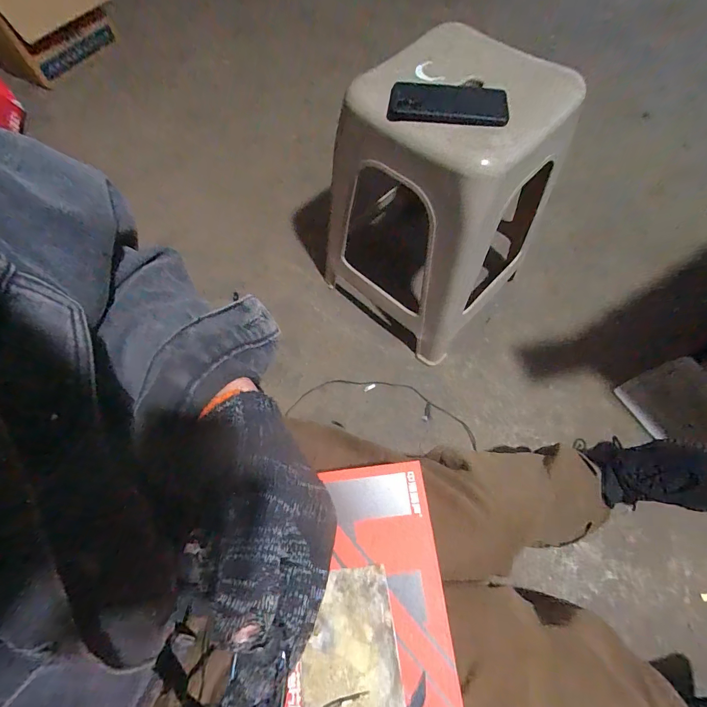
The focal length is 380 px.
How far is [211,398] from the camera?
0.733ft

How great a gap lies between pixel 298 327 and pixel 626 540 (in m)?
0.788

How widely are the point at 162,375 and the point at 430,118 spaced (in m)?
0.497

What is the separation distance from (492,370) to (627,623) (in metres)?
0.494

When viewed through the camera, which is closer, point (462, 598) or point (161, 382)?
point (161, 382)

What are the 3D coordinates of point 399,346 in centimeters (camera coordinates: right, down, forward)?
(10.6, -1.7, 86.5)

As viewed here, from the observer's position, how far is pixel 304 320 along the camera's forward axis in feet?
3.022

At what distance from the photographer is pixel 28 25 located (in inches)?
48.79

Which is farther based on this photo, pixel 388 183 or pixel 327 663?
pixel 388 183

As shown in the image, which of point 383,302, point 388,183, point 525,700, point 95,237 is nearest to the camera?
point 95,237

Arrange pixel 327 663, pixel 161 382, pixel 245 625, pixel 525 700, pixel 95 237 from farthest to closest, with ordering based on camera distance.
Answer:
pixel 525 700
pixel 327 663
pixel 95 237
pixel 161 382
pixel 245 625

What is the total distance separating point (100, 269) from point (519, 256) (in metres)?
0.913

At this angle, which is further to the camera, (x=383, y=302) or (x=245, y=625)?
(x=383, y=302)

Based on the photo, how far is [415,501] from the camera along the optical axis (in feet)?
1.068

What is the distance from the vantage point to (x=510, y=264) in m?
0.915

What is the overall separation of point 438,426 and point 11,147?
28.76 inches

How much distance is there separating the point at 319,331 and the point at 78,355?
0.714 meters

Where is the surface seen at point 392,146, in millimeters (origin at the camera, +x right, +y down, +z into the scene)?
(55, -293, 531)

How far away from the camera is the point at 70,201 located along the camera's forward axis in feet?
0.785

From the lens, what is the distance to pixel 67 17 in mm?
1197

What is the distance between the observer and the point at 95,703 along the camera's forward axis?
0.717 feet

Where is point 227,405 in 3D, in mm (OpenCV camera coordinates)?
(-72, 30, 215)

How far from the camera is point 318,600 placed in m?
0.180
